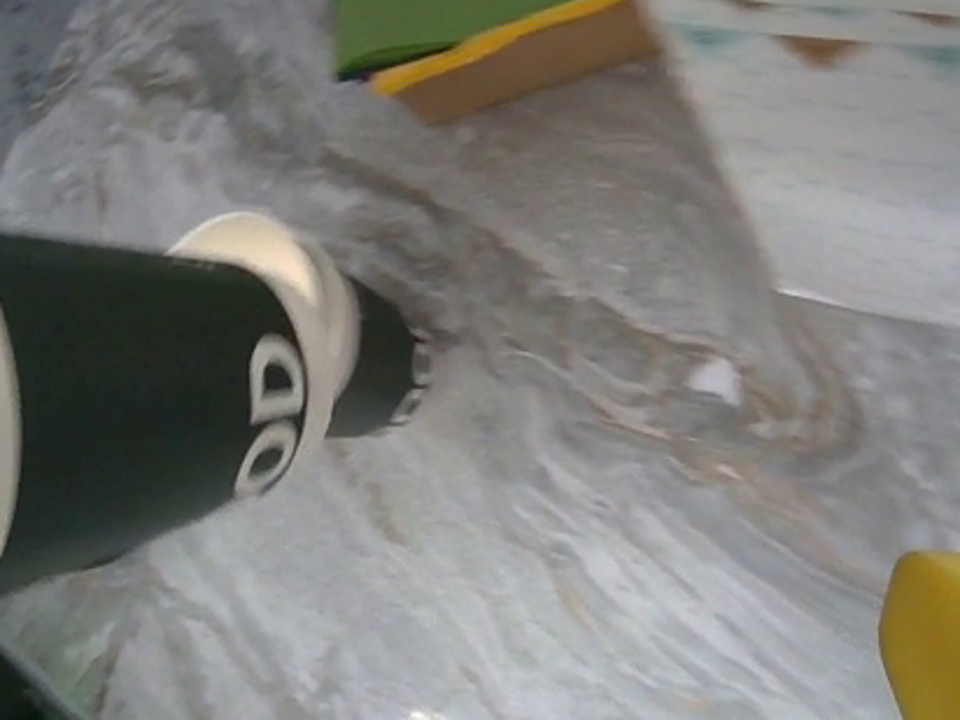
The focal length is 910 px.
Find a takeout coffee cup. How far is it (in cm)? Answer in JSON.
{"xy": [12, 408], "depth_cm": 15.8}
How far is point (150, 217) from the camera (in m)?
0.57
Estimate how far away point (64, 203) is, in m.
0.61
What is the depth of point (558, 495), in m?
0.40
